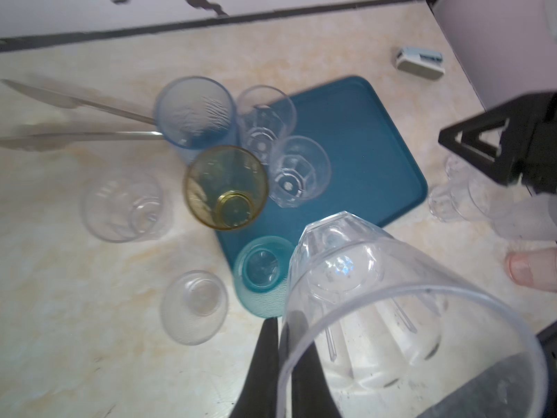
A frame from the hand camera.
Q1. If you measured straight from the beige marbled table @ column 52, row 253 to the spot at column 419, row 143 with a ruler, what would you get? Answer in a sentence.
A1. The estimated distance from the spot at column 419, row 143 to the beige marbled table @ column 52, row 253 is 0.63m.

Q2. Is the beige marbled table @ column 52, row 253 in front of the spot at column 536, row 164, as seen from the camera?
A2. No

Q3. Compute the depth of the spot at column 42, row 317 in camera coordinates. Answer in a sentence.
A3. The z-distance from the camera to the spot at column 42, row 317 is 0.30m.

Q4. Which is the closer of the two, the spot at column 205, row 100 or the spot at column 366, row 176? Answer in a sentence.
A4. Looking at the spot at column 205, row 100 and the spot at column 366, row 176, the camera sits closer to the spot at column 205, row 100.

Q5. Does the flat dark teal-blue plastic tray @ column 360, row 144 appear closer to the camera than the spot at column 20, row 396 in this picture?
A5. No

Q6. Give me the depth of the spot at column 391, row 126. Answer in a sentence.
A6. Along the camera's viewing axis, the spot at column 391, row 126 is 0.45m out.

